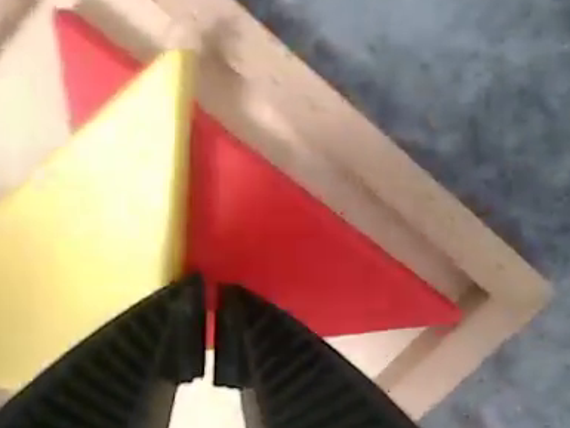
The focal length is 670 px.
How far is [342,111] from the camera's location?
4.82 inches

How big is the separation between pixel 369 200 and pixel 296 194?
0.016 meters

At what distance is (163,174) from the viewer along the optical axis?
0.394ft

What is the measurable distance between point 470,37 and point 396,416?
7.2 cm

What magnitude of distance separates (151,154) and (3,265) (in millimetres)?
38

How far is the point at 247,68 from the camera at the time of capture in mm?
123

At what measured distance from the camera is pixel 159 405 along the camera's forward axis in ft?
0.336

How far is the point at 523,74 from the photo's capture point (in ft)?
0.423

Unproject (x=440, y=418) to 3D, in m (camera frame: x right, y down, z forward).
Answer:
(0.034, 0.045, 0.151)

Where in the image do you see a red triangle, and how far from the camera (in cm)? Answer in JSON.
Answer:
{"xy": [289, 237], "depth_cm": 12.9}

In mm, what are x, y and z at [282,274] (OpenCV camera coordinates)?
(-1, 12, 132)

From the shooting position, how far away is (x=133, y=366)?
10.1cm

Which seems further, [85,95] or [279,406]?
[85,95]

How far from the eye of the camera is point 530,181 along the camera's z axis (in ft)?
0.443

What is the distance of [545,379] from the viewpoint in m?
0.149

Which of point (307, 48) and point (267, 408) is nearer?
point (267, 408)

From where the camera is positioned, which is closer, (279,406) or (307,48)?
(279,406)
